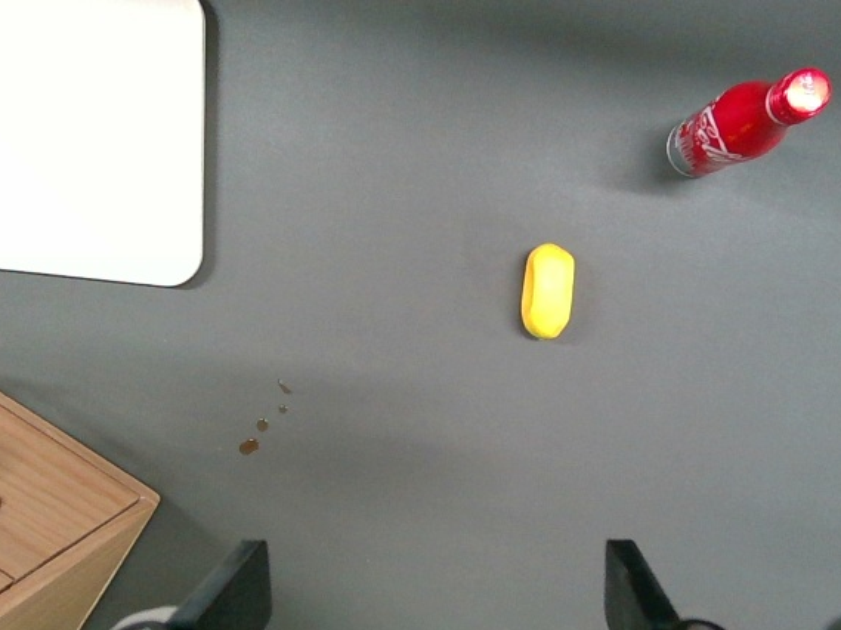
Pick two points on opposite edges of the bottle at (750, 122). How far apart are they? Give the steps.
True span ≈ 4.9 cm
Opposite edges: (729, 90), (768, 149)
Span in the image = √((768 - 729)² + (149 - 90)²) = 71 px
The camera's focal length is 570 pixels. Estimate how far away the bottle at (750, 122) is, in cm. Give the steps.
Depth = focal length × true span / span in the image = 570 × 4.9 / 71 = 39.3 cm
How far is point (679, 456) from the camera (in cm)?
55.3
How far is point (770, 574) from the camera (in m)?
0.573
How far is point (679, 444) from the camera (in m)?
0.551
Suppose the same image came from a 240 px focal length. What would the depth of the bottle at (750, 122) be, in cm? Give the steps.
Depth = focal length × true span / span in the image = 240 × 4.9 / 71 = 16.6 cm
